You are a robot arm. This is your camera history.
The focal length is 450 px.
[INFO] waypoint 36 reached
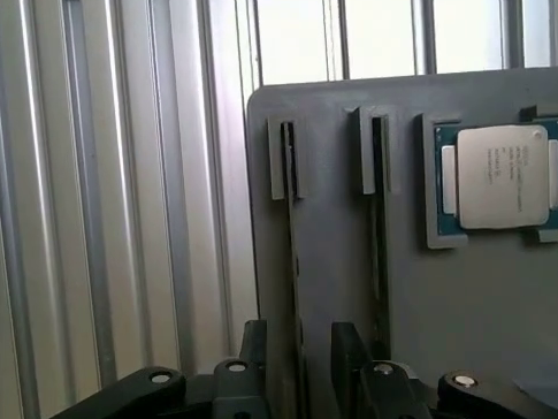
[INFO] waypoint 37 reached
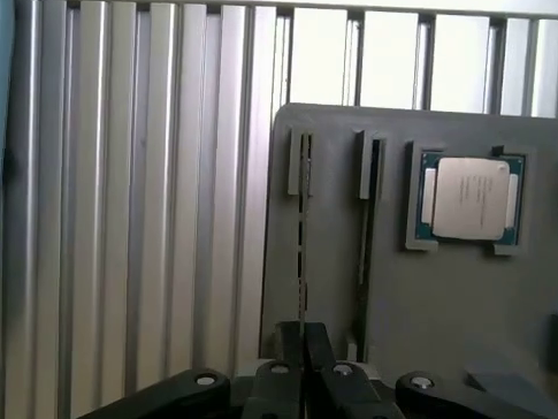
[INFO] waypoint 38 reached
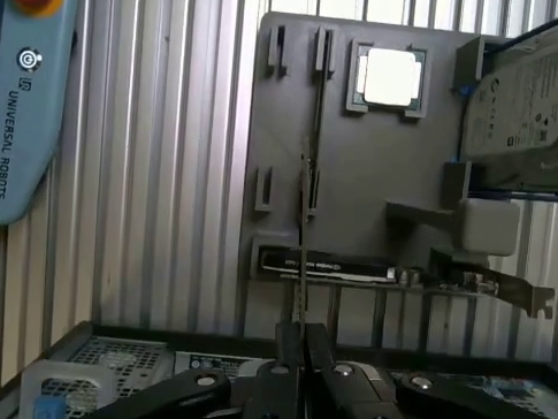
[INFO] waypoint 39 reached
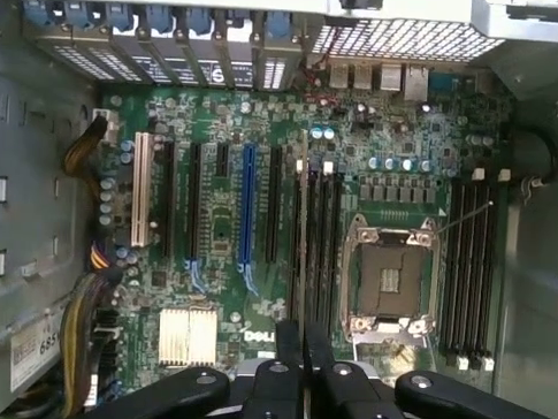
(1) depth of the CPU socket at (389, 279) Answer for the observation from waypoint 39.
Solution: 14.4 inches
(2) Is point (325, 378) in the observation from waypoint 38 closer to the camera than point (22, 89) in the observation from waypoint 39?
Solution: yes
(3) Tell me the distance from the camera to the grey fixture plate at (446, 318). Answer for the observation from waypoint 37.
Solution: 10.1 inches
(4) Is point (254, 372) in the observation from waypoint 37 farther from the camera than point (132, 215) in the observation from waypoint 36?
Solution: no
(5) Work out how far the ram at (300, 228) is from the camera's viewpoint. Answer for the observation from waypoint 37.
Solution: 9.8 inches
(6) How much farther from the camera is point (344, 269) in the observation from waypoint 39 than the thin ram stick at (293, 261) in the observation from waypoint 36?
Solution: 6.4 inches
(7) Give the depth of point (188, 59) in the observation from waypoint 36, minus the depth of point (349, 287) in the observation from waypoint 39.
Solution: -6.2 inches
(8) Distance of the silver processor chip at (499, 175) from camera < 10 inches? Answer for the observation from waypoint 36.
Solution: yes
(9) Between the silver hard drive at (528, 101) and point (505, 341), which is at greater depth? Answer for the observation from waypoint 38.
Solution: point (505, 341)
